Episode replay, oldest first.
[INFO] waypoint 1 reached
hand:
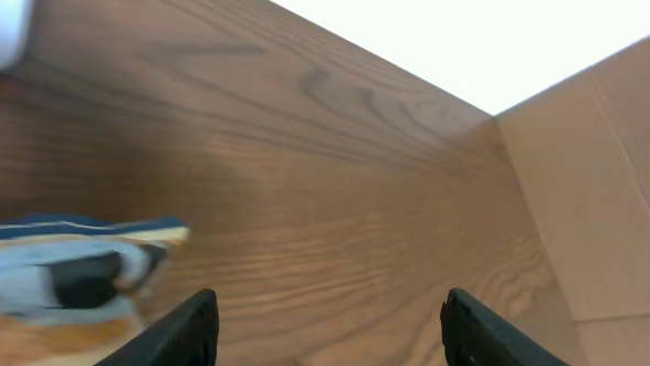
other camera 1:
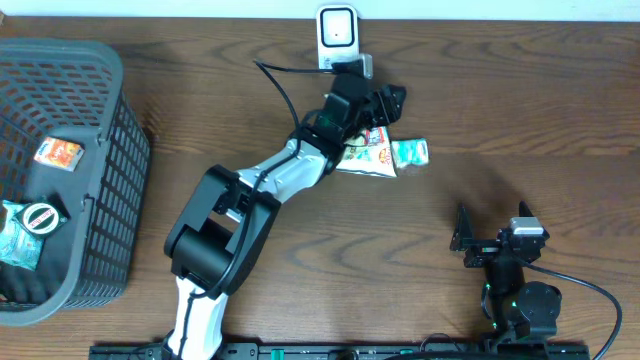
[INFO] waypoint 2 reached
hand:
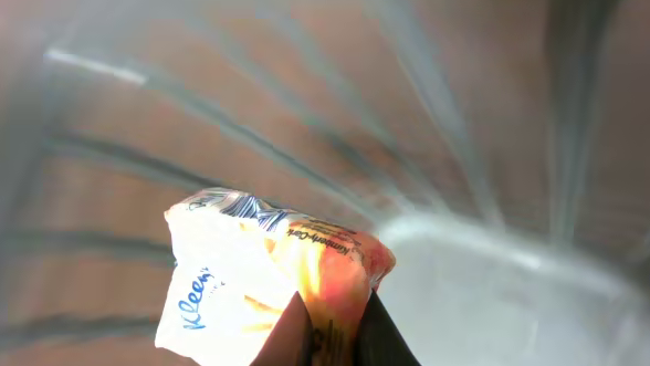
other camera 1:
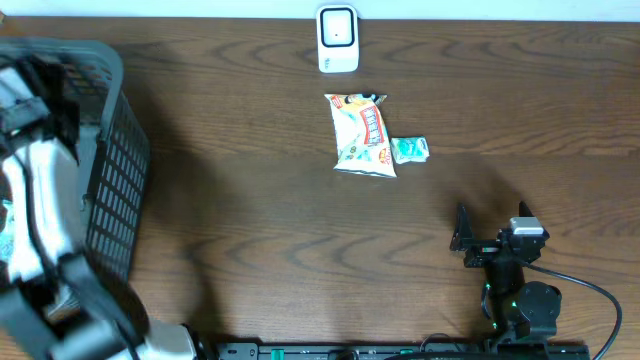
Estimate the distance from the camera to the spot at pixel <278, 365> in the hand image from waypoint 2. The distance from the camera to the spot at pixel <278, 365> in the hand image from waypoint 2 is 61 millimeters.
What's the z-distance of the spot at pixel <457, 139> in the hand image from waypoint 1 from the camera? From where the picture was taken, the spot at pixel <457, 139> in the hand image from waypoint 1 is about 573 millimeters away.
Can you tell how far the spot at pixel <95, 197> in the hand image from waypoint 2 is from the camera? The spot at pixel <95, 197> in the hand image from waypoint 2 sits 140 millimeters from the camera.
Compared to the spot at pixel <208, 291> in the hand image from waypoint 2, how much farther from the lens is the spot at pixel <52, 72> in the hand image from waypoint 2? Measured from the camera, the spot at pixel <52, 72> in the hand image from waypoint 2 sits behind the spot at pixel <208, 291> in the hand image from waypoint 2 by 23 millimeters.
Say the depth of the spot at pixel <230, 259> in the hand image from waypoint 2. The z-distance from the camera to the spot at pixel <230, 259> in the hand image from waypoint 2 is 96 millimeters.
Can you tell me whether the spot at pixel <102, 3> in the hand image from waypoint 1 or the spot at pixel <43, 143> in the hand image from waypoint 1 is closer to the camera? Between the spot at pixel <102, 3> in the hand image from waypoint 1 and the spot at pixel <43, 143> in the hand image from waypoint 1, the one that comes first in depth is the spot at pixel <43, 143> in the hand image from waypoint 1.
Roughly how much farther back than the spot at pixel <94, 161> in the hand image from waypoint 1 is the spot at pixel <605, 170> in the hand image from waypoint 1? Relative to the camera, the spot at pixel <605, 170> in the hand image from waypoint 1 is deeper than the spot at pixel <94, 161> in the hand image from waypoint 1 by 437 millimeters.
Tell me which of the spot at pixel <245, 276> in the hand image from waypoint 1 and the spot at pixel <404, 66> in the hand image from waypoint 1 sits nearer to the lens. Of the spot at pixel <245, 276> in the hand image from waypoint 1 and the spot at pixel <404, 66> in the hand image from waypoint 1, the one in front from the camera's view is the spot at pixel <245, 276> in the hand image from waypoint 1.
